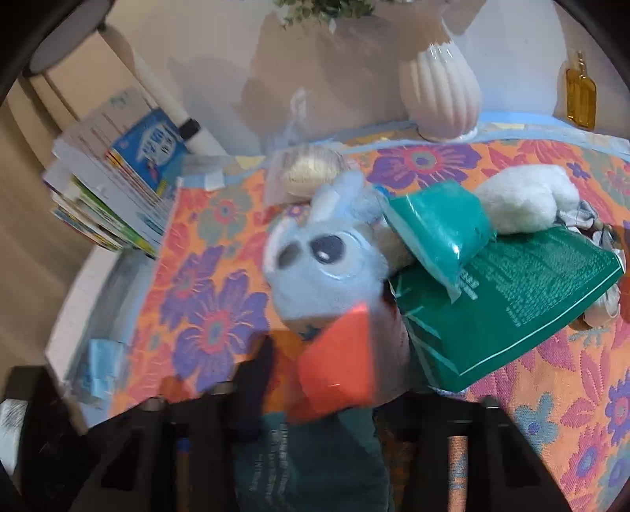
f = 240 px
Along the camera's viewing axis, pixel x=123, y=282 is 0.309m out.
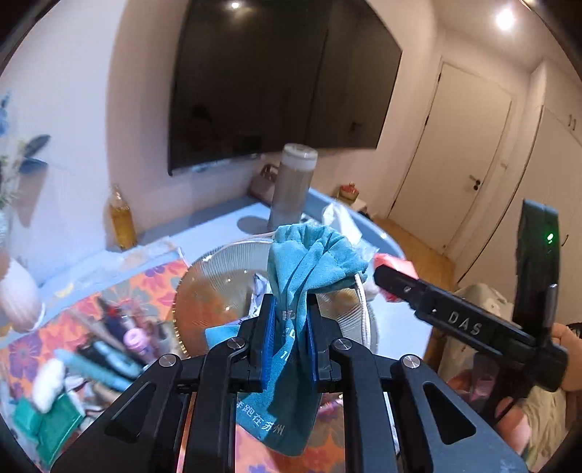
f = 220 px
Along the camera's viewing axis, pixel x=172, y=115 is 0.254m out.
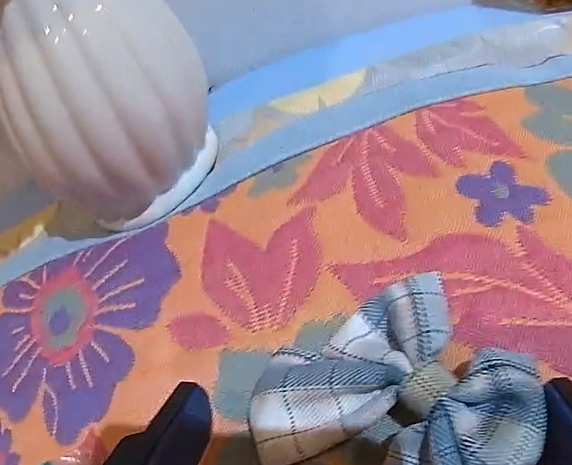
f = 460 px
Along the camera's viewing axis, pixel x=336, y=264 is 0.148m out.
